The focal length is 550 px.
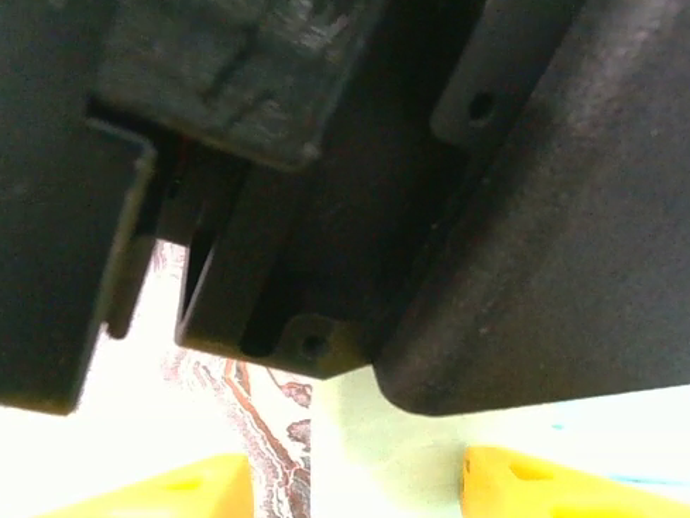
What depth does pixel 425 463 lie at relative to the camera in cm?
9.7

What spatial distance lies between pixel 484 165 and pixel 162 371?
0.126 metres

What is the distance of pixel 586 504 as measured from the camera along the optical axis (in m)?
0.070

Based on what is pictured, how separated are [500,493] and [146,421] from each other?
99 mm

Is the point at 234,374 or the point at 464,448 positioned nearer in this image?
the point at 464,448

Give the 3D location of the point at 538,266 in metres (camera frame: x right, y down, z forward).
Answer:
(0.017, 0.001, 0.047)

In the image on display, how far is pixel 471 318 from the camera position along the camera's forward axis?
5.0 centimetres

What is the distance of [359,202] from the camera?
0.052 m

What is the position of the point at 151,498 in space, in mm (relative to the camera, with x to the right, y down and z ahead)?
(-26, 32, 74)

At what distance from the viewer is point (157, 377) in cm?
15.0

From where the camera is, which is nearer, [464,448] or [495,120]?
[495,120]

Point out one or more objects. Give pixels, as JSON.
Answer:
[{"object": "black housing", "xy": [323, 140]}]

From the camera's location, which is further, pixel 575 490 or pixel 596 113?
pixel 575 490

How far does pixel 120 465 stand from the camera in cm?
13.3

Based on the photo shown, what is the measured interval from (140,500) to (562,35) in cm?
7.4

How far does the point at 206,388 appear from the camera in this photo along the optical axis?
148mm

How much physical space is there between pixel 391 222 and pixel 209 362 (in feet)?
0.376

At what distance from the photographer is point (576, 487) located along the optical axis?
73mm
